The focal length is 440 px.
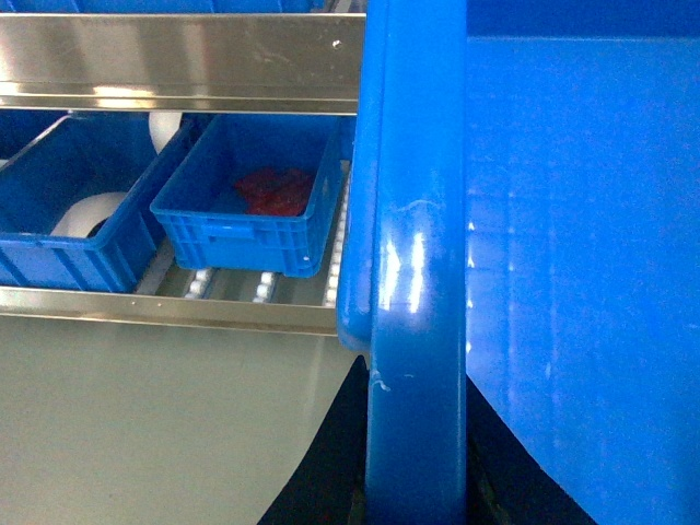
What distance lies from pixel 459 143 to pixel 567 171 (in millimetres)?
198

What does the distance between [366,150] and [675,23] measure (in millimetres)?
261

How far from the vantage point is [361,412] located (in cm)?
7.6

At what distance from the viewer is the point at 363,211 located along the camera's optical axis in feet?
0.270

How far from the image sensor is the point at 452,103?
0.076 m

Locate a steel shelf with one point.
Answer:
(176,56)

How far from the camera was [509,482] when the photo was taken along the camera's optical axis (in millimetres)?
63

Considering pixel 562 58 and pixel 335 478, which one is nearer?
pixel 335 478

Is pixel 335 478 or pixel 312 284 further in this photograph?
pixel 312 284

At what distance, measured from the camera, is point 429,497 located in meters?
0.065

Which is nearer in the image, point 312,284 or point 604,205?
point 604,205

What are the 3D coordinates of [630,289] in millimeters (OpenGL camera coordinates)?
(142, -9, -233)

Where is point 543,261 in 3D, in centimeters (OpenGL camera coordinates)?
(9.7, 0.6, -23.5)

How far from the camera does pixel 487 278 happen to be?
226 millimetres

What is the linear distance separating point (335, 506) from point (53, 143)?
1244 millimetres

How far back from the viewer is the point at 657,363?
0.222 m

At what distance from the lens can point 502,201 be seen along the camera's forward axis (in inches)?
9.43
